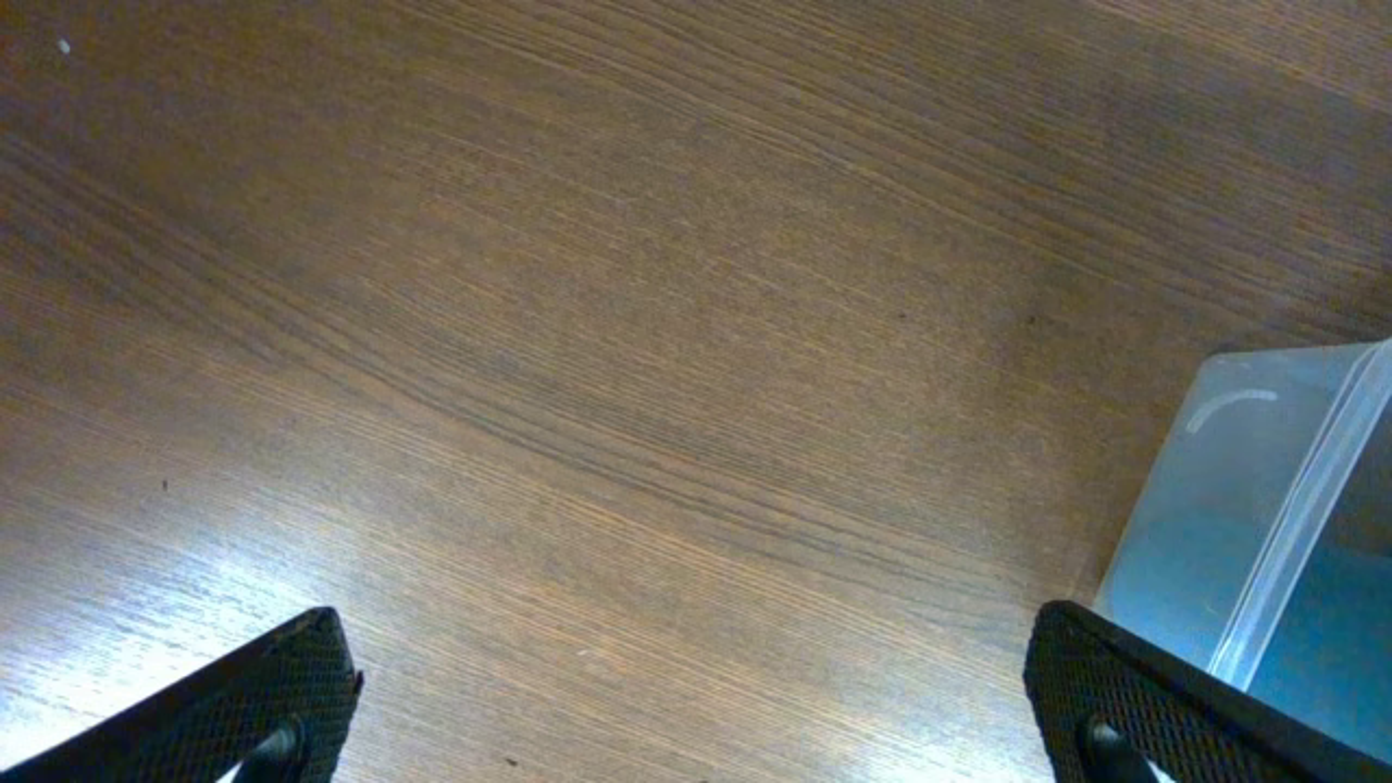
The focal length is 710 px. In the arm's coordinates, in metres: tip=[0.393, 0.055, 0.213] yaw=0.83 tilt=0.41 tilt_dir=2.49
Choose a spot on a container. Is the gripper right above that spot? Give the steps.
Container: pixel (1249, 575)
Where the gripper would land: (714, 446)
Gap right in the image ≈ 0.161 m
Gap up in the image ≈ -0.025 m
Image right, in the arm's axes = (cos(yaw), sin(yaw)) = (cos(0.83), sin(0.83)) = (0.675, 0.738)
Image up, in the arm's axes = (-sin(yaw), cos(yaw)) = (-0.738, 0.675)
Move = gap right · image right + gap up · image up = 0.161 · (0.675, 0.738) + (-0.025) · (-0.738, 0.675) = (0.127, 0.102) m
Goal = tip + move = (0.393, 0.055) + (0.127, 0.102) = (0.520, 0.157) m
Distance to move = √(0.127² + 0.102²) = 0.163 m
Lined up (within 0.02 m)? 0.163 ≥ 0.02, so no
